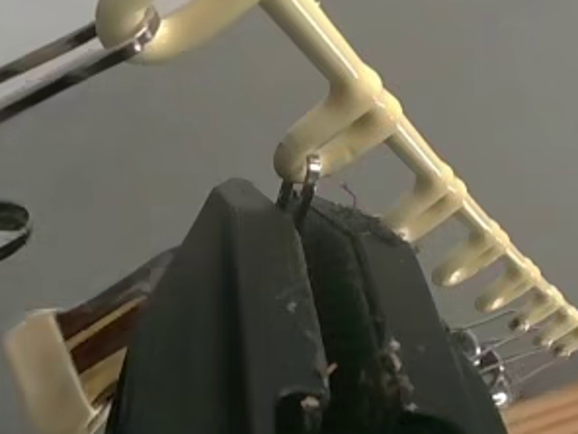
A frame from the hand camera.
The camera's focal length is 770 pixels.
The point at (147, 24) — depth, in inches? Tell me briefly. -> Close to 4.1 inches.
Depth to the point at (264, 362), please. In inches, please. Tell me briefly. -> Maybe 2.6 inches.
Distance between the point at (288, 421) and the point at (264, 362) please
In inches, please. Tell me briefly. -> Close to 0.2 inches.
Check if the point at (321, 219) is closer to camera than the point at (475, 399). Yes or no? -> No.
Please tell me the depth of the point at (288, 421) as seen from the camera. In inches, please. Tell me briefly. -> Roughly 2.6 inches.
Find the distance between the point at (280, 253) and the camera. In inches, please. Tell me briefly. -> Looks like 3.1 inches.
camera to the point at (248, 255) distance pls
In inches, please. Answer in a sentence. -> The point at (248, 255) sits about 3.0 inches away.
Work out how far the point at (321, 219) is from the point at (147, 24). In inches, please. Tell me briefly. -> About 1.5 inches.
